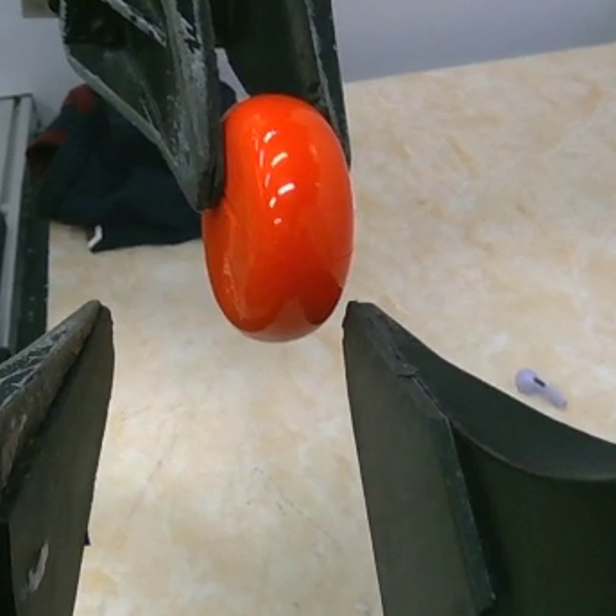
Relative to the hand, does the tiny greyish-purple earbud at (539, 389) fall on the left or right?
Right!

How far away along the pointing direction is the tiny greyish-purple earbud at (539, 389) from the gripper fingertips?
About 12.2 centimeters.

